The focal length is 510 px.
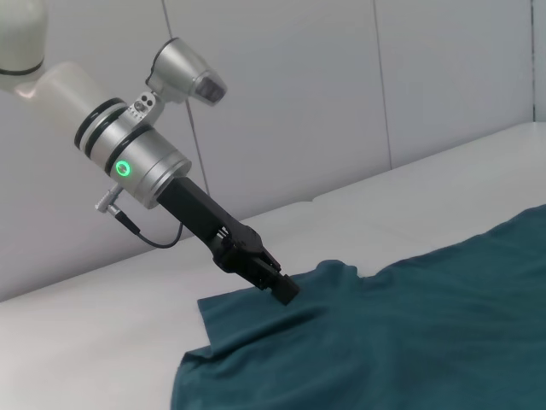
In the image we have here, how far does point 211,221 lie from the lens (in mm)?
502

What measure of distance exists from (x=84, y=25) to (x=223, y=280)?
408mm

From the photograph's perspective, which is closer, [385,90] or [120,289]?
[120,289]

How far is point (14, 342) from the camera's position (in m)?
0.64

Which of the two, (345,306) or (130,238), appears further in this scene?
(130,238)

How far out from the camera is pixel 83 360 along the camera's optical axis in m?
0.57

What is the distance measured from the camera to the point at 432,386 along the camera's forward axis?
0.42 m

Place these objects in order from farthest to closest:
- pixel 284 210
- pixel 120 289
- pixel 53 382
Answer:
pixel 284 210 > pixel 120 289 > pixel 53 382

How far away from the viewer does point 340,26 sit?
90.1 centimetres

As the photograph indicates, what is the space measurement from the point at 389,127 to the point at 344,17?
0.751 ft

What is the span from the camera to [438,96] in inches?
40.82

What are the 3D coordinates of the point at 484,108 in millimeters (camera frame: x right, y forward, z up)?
(434, 1097, 208)

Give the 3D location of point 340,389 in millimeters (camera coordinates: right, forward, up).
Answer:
(53, 438, -153)

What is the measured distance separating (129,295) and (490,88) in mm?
833

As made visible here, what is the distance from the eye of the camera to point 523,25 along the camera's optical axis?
1069 mm

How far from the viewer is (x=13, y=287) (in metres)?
0.79

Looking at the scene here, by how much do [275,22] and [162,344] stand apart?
1.793ft

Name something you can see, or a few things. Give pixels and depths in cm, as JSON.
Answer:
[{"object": "pale panelled wall", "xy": [341, 102], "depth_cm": 94.5}]
